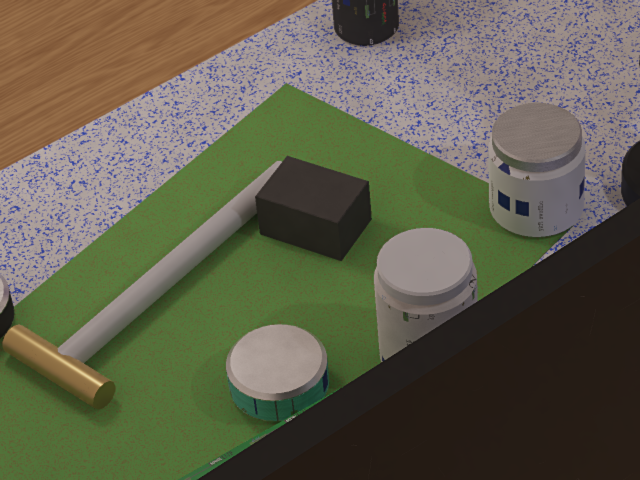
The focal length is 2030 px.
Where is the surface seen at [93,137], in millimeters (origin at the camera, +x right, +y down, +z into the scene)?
(-219, -99, 1968)

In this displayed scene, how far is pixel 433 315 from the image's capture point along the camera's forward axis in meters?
1.638

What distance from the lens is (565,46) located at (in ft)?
6.605

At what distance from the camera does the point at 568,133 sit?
1.780 m

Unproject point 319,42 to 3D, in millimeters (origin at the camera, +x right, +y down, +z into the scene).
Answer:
(-1, -199, 2045)

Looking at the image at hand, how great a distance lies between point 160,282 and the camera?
1791 millimetres

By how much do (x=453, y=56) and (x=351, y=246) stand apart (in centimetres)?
28.2

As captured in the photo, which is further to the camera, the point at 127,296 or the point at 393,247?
the point at 127,296

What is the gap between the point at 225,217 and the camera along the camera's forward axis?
6.031ft

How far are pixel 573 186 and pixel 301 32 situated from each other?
396 millimetres

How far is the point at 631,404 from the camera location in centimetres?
114.2

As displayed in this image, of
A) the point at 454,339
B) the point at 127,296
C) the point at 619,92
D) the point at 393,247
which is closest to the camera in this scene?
the point at 454,339

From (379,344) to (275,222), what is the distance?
18.1 cm

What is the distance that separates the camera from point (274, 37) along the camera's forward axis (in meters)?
2.056

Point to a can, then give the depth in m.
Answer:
(277,372), 1.687 m

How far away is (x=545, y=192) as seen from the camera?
5.840 feet

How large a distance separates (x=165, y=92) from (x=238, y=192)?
0.169 meters
